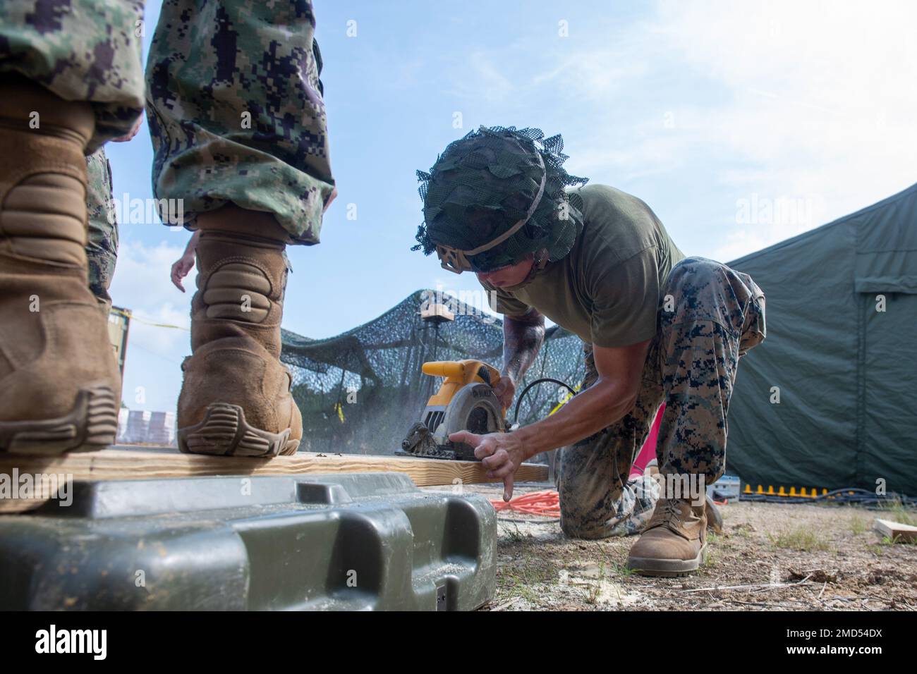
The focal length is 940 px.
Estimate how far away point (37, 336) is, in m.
0.850
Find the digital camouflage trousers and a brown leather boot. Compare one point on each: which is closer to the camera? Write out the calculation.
Digital camouflage trousers: pixel (688, 393), depth ≈ 147.5 cm
Brown leather boot: pixel (238, 341), depth ≈ 101.8 cm
Depths: 101.8 < 147.5
Answer: brown leather boot
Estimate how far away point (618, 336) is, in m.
1.532
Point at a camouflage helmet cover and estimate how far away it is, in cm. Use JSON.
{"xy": [498, 200], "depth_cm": 146.1}
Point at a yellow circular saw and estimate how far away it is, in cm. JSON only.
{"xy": [456, 411], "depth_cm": 184.0}
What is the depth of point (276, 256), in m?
1.057
